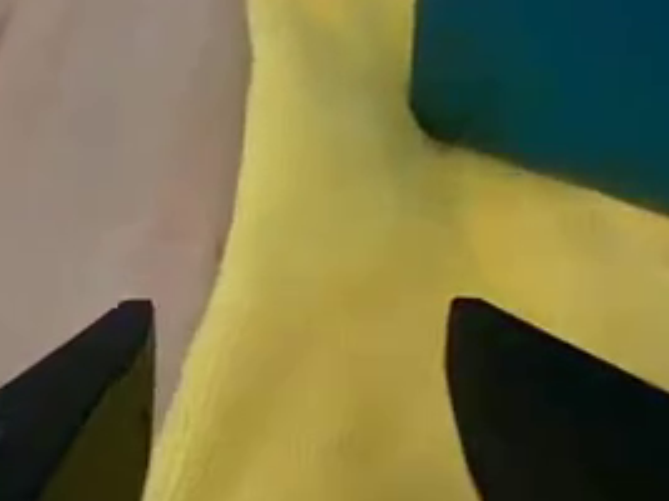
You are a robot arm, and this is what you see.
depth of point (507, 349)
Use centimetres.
9.3 centimetres, roughly.
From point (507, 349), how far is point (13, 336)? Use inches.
Best guess: 4.0 inches.
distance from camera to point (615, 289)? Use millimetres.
Estimated at 184 millimetres.
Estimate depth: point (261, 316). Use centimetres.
Close to 15.5 centimetres.
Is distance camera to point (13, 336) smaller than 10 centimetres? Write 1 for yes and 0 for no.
0
